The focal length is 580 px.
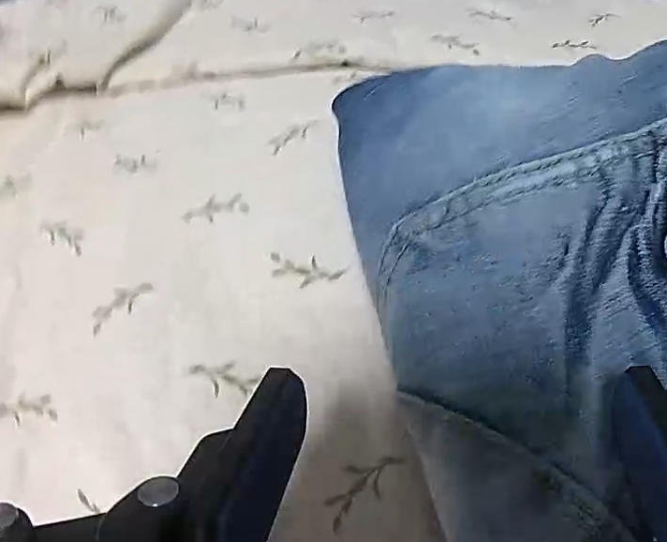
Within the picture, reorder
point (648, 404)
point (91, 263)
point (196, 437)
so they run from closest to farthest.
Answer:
point (648, 404)
point (196, 437)
point (91, 263)

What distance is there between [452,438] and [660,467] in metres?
0.058

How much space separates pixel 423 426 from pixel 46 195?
0.651 feet

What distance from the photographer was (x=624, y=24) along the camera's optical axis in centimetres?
30.1

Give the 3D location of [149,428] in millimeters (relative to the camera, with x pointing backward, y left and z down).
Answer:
(-170, 59, 49)

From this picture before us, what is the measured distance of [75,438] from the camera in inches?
6.62

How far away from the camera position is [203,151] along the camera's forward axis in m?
0.252

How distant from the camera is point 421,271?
16.2cm

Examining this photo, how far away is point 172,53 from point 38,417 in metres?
0.212

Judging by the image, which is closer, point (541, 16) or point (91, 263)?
point (91, 263)

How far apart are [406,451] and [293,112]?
0.168 m

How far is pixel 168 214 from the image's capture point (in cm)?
22.8

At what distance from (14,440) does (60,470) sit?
0.072 feet

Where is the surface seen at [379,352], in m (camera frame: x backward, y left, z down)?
(-0.182, -0.014, 0.026)

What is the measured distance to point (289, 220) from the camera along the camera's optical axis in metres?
0.220

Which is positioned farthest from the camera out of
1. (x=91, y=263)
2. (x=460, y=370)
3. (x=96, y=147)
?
(x=96, y=147)

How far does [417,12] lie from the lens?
0.309 metres

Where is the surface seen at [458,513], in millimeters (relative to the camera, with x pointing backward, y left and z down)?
(-125, -27, 58)

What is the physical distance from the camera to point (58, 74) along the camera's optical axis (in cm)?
28.6

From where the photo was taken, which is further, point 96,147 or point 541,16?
point 541,16

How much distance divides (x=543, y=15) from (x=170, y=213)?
0.245 metres

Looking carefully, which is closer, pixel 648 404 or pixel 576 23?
pixel 648 404

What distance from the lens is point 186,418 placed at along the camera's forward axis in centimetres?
17.2
